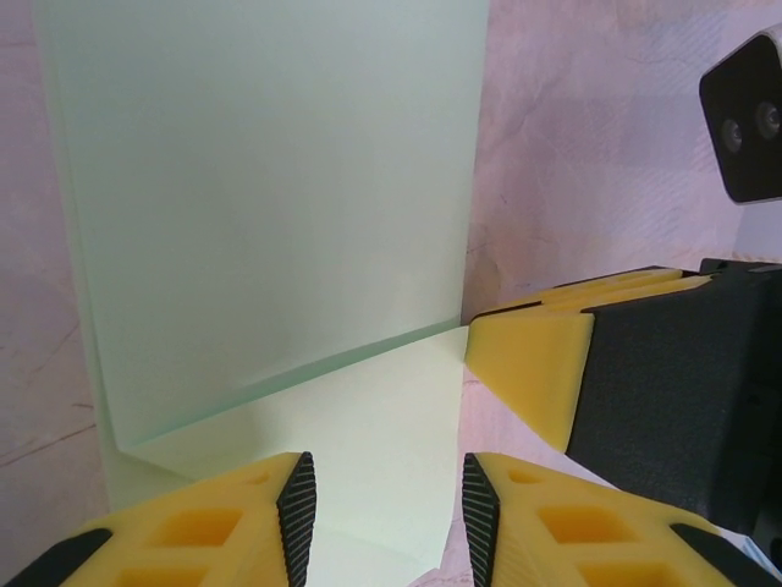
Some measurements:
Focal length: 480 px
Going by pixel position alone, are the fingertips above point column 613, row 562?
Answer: yes
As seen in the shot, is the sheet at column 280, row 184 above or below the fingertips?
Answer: above
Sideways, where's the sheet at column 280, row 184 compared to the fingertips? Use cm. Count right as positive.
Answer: -2.0
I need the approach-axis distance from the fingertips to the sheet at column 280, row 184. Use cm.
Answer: 2.3
